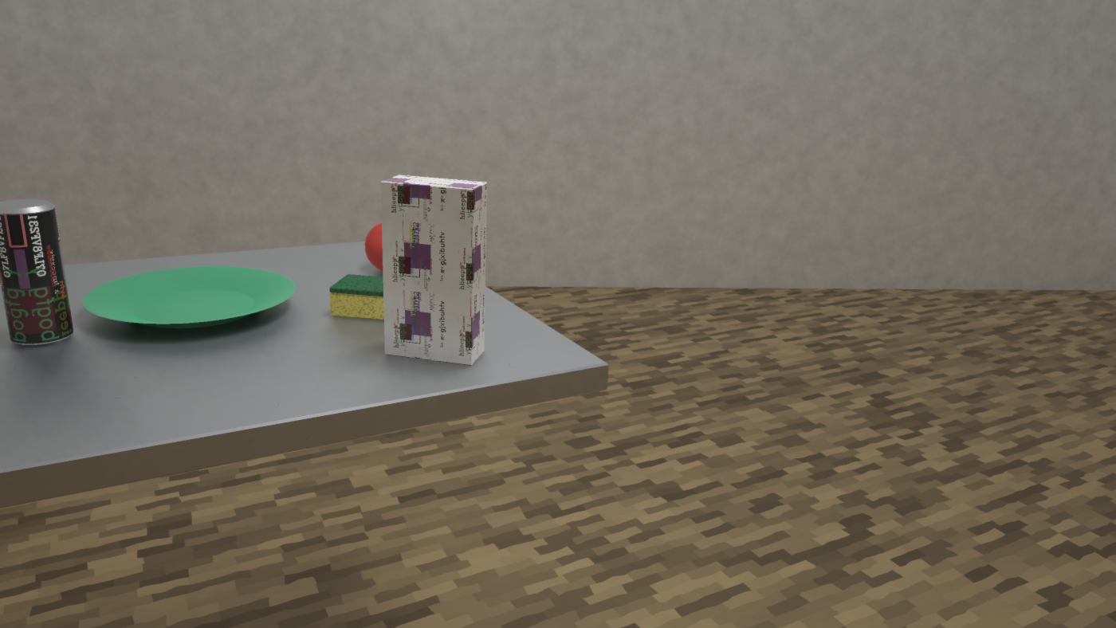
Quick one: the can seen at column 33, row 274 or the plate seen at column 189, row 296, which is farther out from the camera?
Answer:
The plate.
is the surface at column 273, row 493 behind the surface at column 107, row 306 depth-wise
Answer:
Yes.
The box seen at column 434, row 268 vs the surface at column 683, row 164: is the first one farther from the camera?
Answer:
No.
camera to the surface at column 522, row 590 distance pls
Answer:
1.610 metres.
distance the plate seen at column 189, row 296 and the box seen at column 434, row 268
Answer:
0.352 metres.
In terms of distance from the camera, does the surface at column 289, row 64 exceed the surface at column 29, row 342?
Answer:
Yes.
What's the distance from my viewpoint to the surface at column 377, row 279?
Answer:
0.936 metres.
